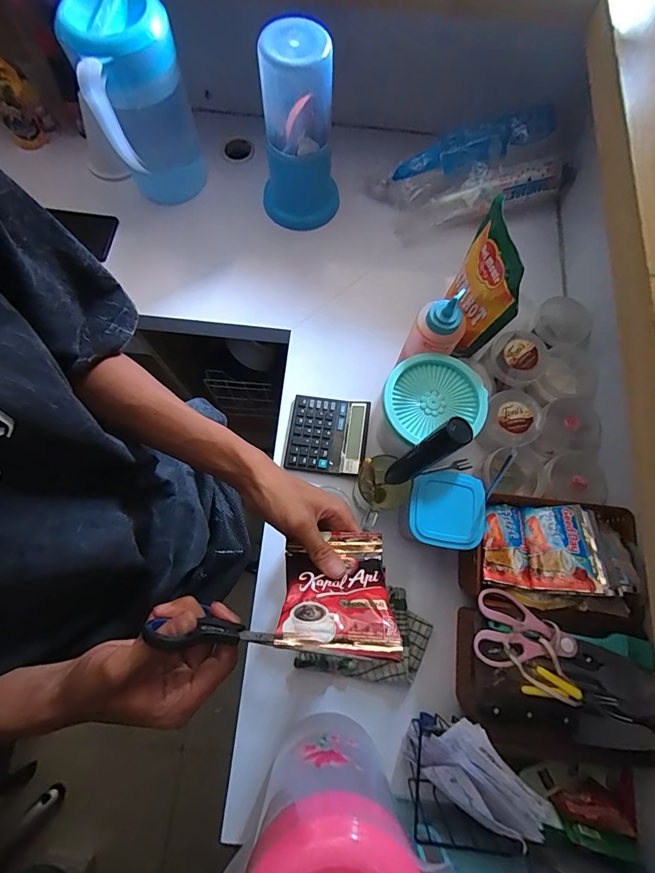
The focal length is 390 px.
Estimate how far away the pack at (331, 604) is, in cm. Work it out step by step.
Edges: (345, 533), (345, 656)
Actual size ≈ 10.1 cm
Size in the image = 656 - 533 = 123 px
Depth = focal length × actual size / size in the image = 390 × 10.1 / 123 = 32.0 cm
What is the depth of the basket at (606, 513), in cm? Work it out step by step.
Edges: (458, 555), (646, 580)
Actual size ≈ 25.8 cm
Size in the image = √((646 - 458)² + (580 - 555)²) = 190 px
Depth = focal length × actual size / size in the image = 390 × 25.8 / 190 = 53.0 cm
